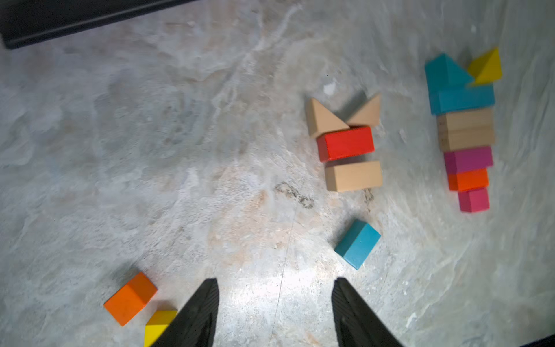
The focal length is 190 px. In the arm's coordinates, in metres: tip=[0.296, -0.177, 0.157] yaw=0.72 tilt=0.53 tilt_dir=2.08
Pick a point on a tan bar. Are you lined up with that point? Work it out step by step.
Tan bar: pixel (354, 175)
Spot straight below the gripper: (259, 226)
Gap right in the picture ≈ 0.111 m
Gap up in the picture ≈ 0.058 m
Picture right, in the arm's axes = (cos(yaw), sin(yaw)) = (cos(0.72), sin(0.72)) = (0.752, 0.659)
Picture up, in the arm's axes = (-sin(yaw), cos(yaw)) = (-0.659, 0.752)
Move = gap right × picture right + gap up × picture up = 0.111 × (0.752, 0.659) + 0.058 × (-0.659, 0.752) = (0.045, 0.117) m
New position = tip + move = (0.296, -0.177) + (0.045, 0.117) = (0.341, -0.060) m
Distance to move = √(0.045² + 0.117²) = 0.125 m
Lined up (within 0.02 m)? 0.125 ≥ 0.02, so no
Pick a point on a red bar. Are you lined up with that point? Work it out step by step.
Red bar: pixel (346, 143)
Spot straight below the gripper: (259, 226)
Gap right in the picture ≈ 0.100 m
Gap up in the picture ≈ 0.093 m
Picture right, in the arm's axes = (cos(yaw), sin(yaw)) = (cos(0.72), sin(0.72)) = (0.752, 0.659)
Picture up, in the arm's axes = (-sin(yaw), cos(yaw)) = (-0.659, 0.752)
Move = gap right × picture right + gap up × picture up = 0.100 × (0.752, 0.659) + 0.093 × (-0.659, 0.752) = (0.014, 0.136) m
New position = tip + move = (0.296, -0.177) + (0.014, 0.136) = (0.310, -0.041) m
Distance to move = √(0.014² + 0.136²) = 0.137 m
Lined up (within 0.02 m)? 0.137 ≥ 0.02, so no
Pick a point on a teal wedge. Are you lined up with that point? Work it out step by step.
Teal wedge: pixel (444, 71)
Spot straight below the gripper: (259, 226)
Gap right in the picture ≈ 0.239 m
Gap up in the picture ≈ 0.186 m
Picture right, in the arm's axes = (cos(yaw), sin(yaw)) = (cos(0.72), sin(0.72)) = (0.752, 0.659)
Picture up, in the arm's axes = (-sin(yaw), cos(yaw)) = (-0.659, 0.752)
Move = gap right × picture right + gap up × picture up = 0.239 × (0.752, 0.659) + 0.186 × (-0.659, 0.752) = (0.057, 0.297) m
New position = tip + move = (0.296, -0.177) + (0.057, 0.297) = (0.353, 0.120) m
Distance to move = √(0.057² + 0.297²) = 0.302 m
Lined up (within 0.02 m)? 0.302 ≥ 0.02, so no
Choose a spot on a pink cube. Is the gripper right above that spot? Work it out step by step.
Pink cube: pixel (474, 200)
Spot straight below the gripper: (259, 226)
Gap right in the picture ≈ 0.294 m
Gap up in the picture ≈ 0.028 m
Picture right, in the arm's axes = (cos(yaw), sin(yaw)) = (cos(0.72), sin(0.72)) = (0.752, 0.659)
Picture up, in the arm's axes = (-sin(yaw), cos(yaw)) = (-0.659, 0.752)
Move = gap right × picture right + gap up × picture up = 0.294 × (0.752, 0.659) + 0.028 × (-0.659, 0.752) = (0.203, 0.215) m
New position = tip + move = (0.296, -0.177) + (0.203, 0.215) = (0.499, 0.038) m
Distance to move = √(0.203² + 0.215²) = 0.296 m
Lined up (within 0.02 m)? 0.296 ≥ 0.02, so no
